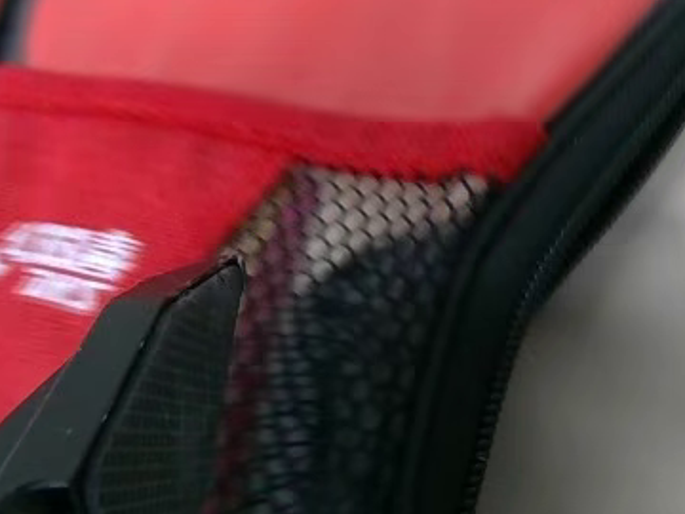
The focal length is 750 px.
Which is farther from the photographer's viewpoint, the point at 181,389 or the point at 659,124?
the point at 659,124

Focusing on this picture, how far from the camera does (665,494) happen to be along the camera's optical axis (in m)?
0.12

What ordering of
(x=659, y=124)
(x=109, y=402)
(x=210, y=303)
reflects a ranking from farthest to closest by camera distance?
(x=659, y=124) > (x=210, y=303) > (x=109, y=402)

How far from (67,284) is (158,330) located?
2.90 inches

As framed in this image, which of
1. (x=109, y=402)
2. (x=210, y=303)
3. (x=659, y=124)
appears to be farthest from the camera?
(x=659, y=124)

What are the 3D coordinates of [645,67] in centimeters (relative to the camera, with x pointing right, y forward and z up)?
(5.0, 11.8, 3.1)

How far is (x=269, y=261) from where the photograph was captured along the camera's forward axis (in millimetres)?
120

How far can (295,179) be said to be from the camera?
0.413ft

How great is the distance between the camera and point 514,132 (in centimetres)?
11.6

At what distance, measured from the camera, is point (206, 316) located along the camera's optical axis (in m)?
0.09

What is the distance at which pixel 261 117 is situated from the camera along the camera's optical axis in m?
0.13

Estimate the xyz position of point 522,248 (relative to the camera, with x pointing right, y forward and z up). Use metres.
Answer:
(0.028, 0.115, 0.001)

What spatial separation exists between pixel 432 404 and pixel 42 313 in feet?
0.25

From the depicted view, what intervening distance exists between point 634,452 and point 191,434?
0.238ft

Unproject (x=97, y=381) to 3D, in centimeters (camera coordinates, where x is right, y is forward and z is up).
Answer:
(-2.2, 6.9, -1.1)

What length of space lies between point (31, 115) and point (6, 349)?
0.163 feet

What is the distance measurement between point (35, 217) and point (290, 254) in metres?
0.06

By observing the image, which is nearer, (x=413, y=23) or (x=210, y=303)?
(x=210, y=303)

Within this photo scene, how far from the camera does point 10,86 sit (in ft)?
0.54

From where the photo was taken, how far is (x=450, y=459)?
10.4 cm

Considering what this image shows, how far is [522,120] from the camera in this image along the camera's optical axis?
11.7 centimetres

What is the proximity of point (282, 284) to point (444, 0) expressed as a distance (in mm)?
65
